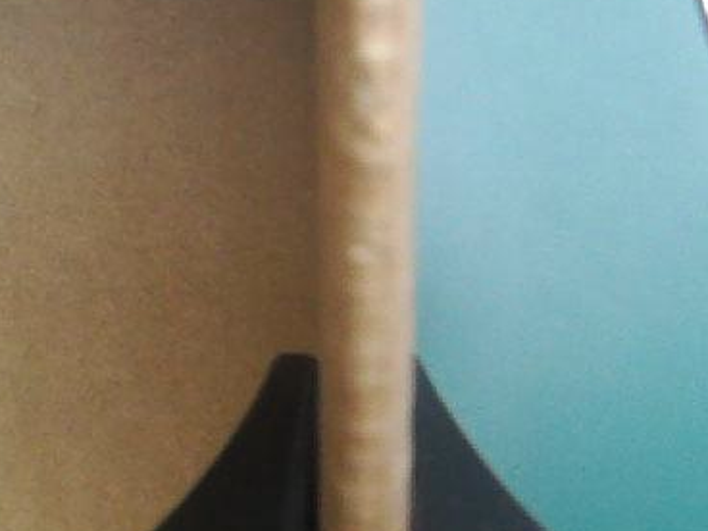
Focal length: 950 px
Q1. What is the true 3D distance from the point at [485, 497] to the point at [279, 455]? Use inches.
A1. The direct distance between the point at [485, 497] and the point at [279, 455] works out to 0.8 inches.

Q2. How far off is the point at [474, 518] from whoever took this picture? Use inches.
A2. The point at [474, 518] is at a depth of 3.3 inches.

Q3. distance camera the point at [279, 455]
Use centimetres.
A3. From where the picture was taken, the point at [279, 455] is about 9.4 centimetres away.

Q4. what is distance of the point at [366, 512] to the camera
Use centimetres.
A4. Along the camera's viewing axis, the point at [366, 512] is 8.0 centimetres out.

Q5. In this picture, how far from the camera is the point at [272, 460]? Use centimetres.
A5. The estimated depth of the point at [272, 460] from the camera is 9.3 centimetres.

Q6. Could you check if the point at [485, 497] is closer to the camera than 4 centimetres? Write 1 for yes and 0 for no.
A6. 0

